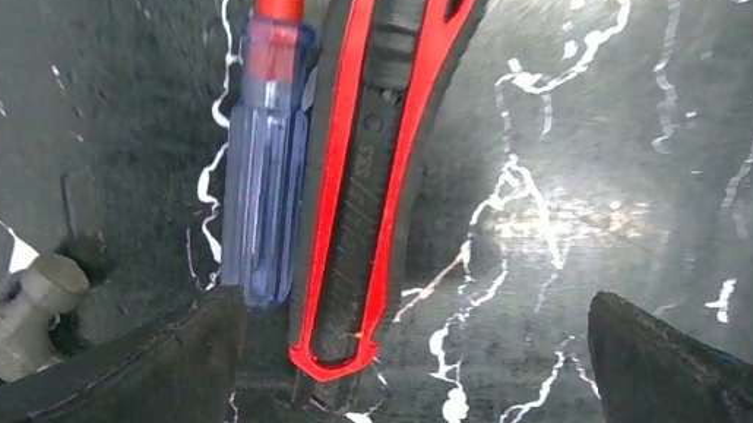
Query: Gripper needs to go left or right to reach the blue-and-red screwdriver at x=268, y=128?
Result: Left
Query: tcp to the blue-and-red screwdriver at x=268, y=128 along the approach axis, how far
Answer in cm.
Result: ~4.9 cm
